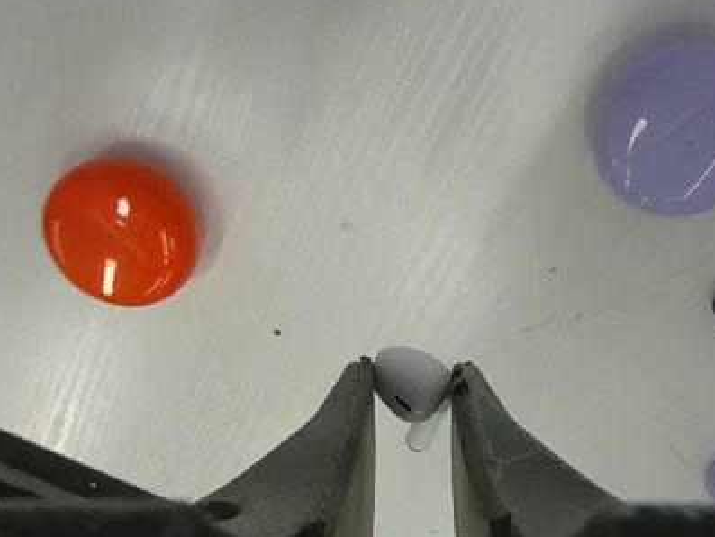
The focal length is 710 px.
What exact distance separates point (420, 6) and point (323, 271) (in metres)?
0.090

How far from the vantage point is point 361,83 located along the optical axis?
0.211 metres

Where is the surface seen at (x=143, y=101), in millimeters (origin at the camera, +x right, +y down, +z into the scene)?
(-65, -51, 224)

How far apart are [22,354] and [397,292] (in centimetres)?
14.5

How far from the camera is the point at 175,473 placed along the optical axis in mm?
293

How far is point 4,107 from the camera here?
0.757 ft

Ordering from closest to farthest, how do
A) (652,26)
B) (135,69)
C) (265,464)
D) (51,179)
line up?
1. (265,464)
2. (652,26)
3. (135,69)
4. (51,179)

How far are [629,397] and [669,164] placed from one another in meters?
0.096

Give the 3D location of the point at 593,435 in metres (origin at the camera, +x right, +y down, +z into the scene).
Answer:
(0.089, 0.063, 0.257)

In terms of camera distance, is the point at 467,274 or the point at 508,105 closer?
the point at 508,105

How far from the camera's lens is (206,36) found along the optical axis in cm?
21.2

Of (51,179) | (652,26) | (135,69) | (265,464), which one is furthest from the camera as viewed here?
(51,179)

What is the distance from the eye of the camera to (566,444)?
0.260 m

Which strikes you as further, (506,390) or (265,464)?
(506,390)

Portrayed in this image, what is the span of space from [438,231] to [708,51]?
0.310 ft

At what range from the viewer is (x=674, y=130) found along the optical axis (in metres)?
0.186

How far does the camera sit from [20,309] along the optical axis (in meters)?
0.265

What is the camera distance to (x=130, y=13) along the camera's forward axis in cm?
21.2

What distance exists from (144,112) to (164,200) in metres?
0.028

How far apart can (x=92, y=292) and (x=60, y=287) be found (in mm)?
31

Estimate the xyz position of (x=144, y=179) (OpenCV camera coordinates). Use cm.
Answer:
(-6.4, -2.7, 22.3)

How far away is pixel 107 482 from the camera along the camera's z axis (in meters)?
0.303

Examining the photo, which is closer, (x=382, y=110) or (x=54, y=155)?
(x=382, y=110)
